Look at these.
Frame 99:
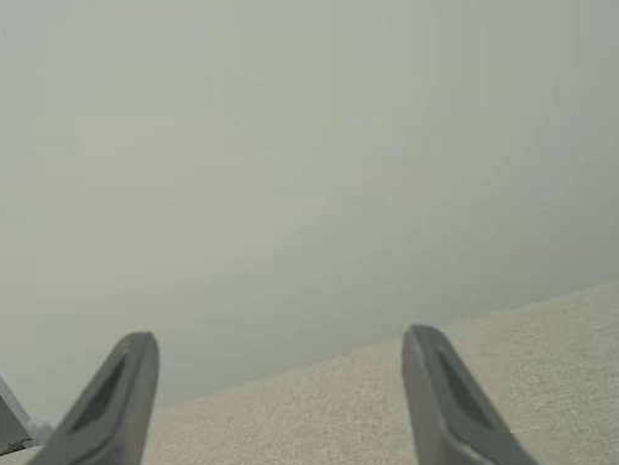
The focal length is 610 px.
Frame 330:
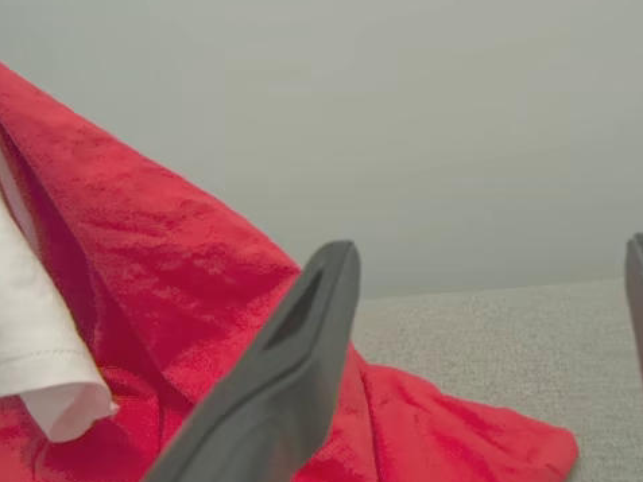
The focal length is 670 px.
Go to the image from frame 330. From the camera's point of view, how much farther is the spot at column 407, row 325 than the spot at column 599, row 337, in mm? 70 millimeters
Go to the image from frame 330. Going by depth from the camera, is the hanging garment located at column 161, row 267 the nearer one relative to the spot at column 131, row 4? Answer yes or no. yes
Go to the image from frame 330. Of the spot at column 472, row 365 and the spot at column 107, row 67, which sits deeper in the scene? the spot at column 107, row 67
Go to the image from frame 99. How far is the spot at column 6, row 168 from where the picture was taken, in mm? 763 millimeters
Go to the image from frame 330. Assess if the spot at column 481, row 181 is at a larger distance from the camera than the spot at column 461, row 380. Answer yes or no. yes
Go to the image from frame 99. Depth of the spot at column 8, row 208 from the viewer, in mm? 786 millimeters
